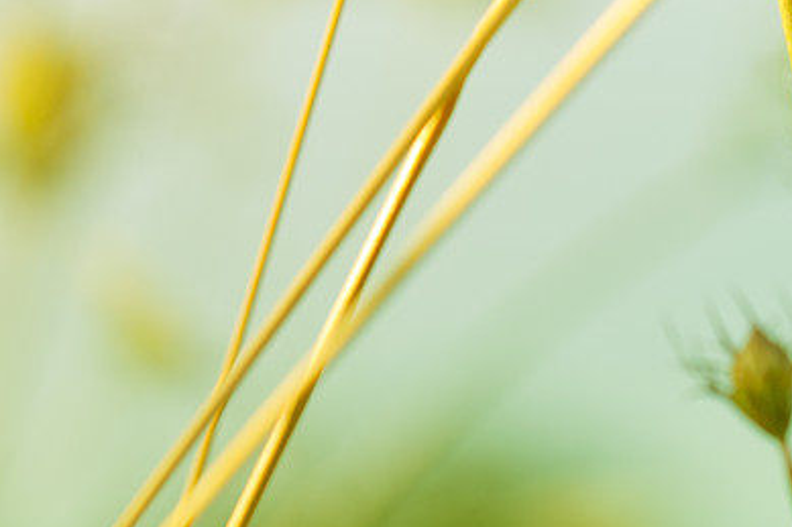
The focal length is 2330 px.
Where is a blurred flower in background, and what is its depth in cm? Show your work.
Position in the image: (33, 102)
Opposite edges: (33, 23), (33, 188)
Apparent size = 188 − 23 = 165 px
Actual size ≈ 3.6 cm
Depth = focal length × actual size / apparent size = 2330 × 3.6 / 165 = 50.8 cm
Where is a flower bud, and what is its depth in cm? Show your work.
Position in the image: (764, 383)
Opposite edges: (752, 326), (774, 438)
Apparent size = √((774 − 752)² + (438 − 326)²) = 114 px
Actual size ≈ 1.4 cm
Depth = focal length × actual size / apparent size = 2330 × 1.4 / 114 = 28.6 cm
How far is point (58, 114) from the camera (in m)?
0.513
